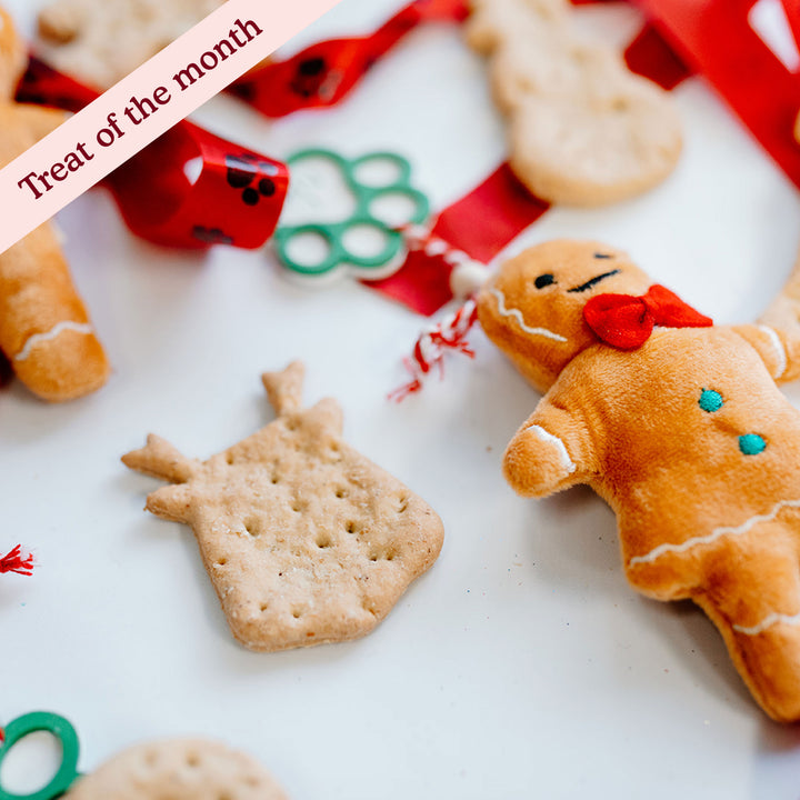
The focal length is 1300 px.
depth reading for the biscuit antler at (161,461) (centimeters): 35.4
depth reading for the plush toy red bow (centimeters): 33.9
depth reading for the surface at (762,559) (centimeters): 31.1
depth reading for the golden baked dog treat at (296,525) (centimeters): 34.3
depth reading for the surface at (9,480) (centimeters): 35.9
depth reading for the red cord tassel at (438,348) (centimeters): 37.9
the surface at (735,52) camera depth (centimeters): 43.7
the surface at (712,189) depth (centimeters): 41.6
